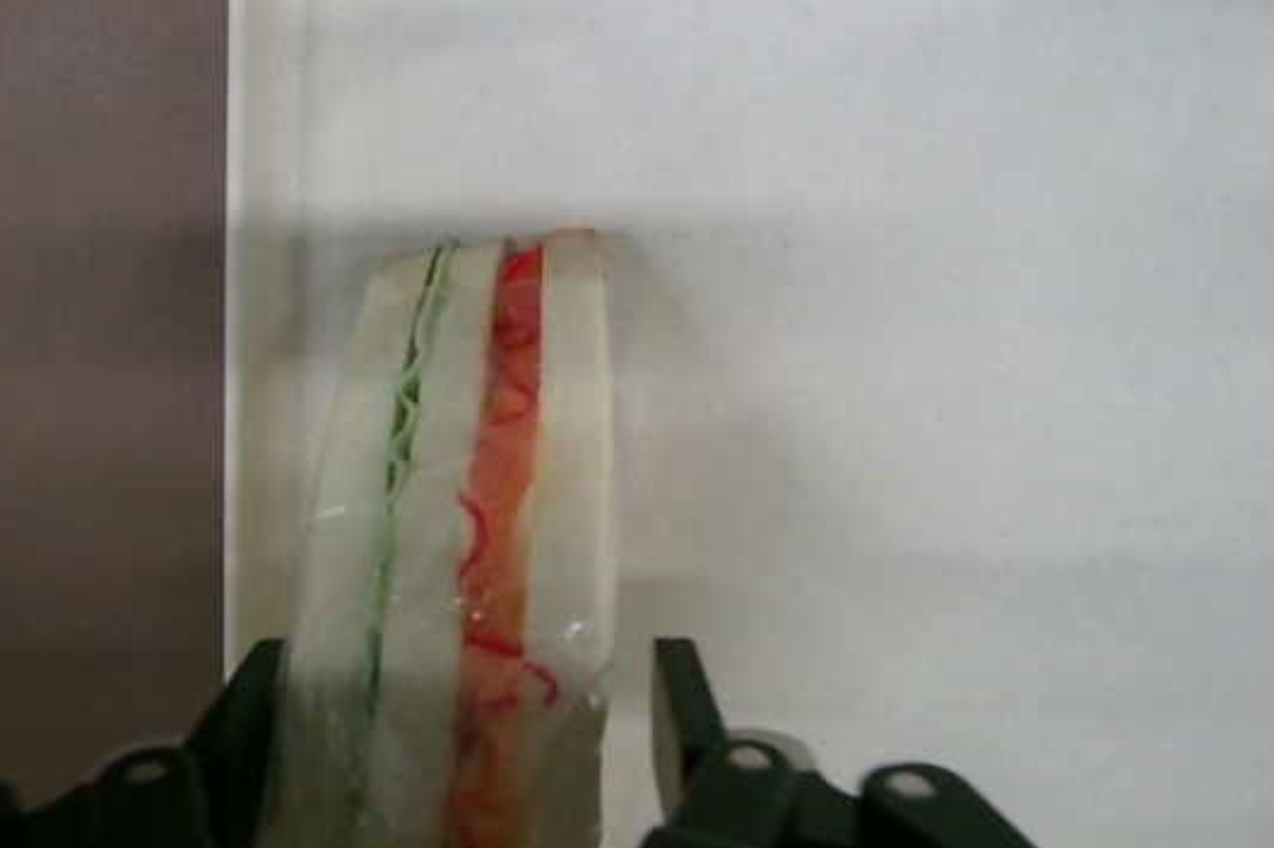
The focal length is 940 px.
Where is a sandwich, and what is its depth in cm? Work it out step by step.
Location: (446, 654)
Opposite edges: (307, 539), (612, 561)
Apparent size = √((612 − 307)² + (561 − 539)²) = 306 px
True size ≈ 4.7 cm
Distance from the camera = focal length × true size / apparent size = 940 × 4.7 / 306 = 14.4 cm
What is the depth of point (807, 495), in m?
0.198
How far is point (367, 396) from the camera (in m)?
0.157
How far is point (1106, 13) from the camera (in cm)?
17.8
